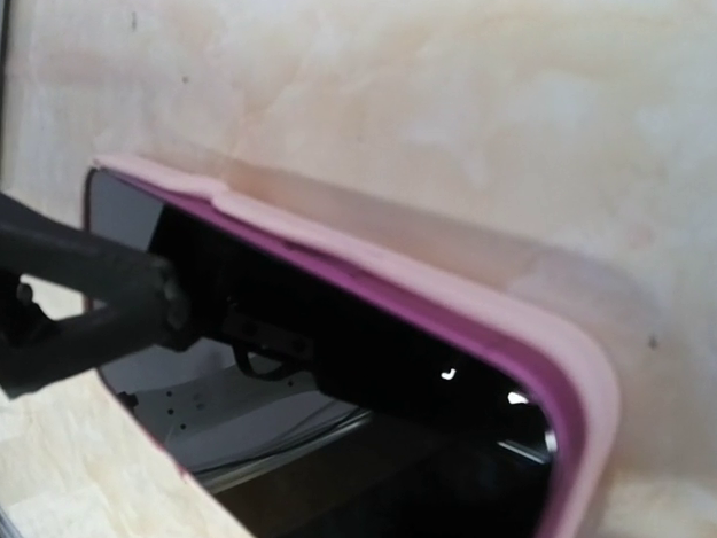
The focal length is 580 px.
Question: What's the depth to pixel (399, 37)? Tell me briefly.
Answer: Approximately 9.7 centimeters.

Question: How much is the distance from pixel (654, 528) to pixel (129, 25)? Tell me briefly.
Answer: Around 17.2 centimeters.

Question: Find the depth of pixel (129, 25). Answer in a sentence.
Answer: I'd say 15.2 centimeters.

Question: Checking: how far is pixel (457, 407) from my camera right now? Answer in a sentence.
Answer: I'd say 10.0 centimeters.

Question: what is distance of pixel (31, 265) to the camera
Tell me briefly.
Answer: Maybe 11.8 centimeters.

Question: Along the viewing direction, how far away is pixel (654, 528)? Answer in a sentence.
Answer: I'd say 8.1 centimeters.

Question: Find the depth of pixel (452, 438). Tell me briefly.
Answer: 10.1 centimeters, roughly.

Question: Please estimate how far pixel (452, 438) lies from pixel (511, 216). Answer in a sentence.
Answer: That's roughly 4.1 centimeters.

